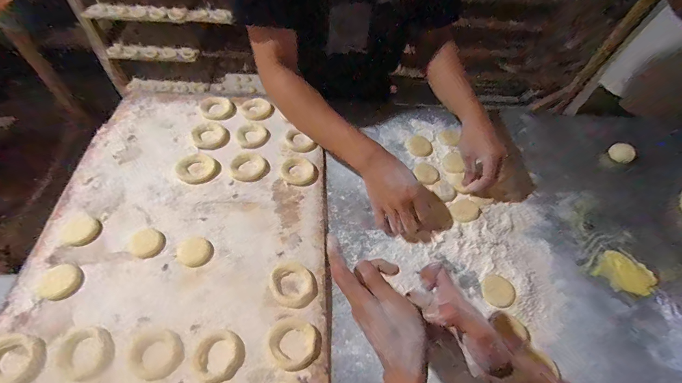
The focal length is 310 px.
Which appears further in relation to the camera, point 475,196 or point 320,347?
point 475,196

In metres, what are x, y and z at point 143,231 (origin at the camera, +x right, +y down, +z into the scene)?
(-0.307, 0.063, 0.490)

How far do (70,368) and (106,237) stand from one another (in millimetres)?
178

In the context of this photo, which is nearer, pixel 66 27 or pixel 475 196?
pixel 475 196

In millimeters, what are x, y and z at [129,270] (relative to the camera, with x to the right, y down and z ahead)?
(-306, 114, 454)

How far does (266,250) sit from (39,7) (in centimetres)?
167.4

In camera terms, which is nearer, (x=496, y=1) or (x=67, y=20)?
(x=496, y=1)

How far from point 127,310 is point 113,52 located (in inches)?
65.18

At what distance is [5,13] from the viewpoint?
4.196ft

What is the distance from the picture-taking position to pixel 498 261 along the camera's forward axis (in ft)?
1.658

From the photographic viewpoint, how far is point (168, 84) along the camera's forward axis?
170.0cm

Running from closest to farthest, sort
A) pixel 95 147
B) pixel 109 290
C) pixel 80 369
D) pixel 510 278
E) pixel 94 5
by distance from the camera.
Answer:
pixel 80 369 → pixel 109 290 → pixel 510 278 → pixel 95 147 → pixel 94 5

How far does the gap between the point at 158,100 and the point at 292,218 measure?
40.3 cm

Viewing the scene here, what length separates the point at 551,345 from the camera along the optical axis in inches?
17.53

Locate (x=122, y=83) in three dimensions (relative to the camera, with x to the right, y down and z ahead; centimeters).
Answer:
(-115.7, -57.0, 166.4)

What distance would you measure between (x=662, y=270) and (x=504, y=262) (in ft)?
0.923

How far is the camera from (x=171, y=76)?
1.782 metres

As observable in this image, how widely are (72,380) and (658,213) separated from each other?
0.981 meters

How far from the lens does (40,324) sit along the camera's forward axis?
1.338ft

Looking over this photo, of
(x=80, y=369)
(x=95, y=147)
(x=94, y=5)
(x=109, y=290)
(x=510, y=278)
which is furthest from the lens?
(x=94, y=5)

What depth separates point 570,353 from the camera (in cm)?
44.2

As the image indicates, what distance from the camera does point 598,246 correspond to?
1.808 ft

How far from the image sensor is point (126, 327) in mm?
412
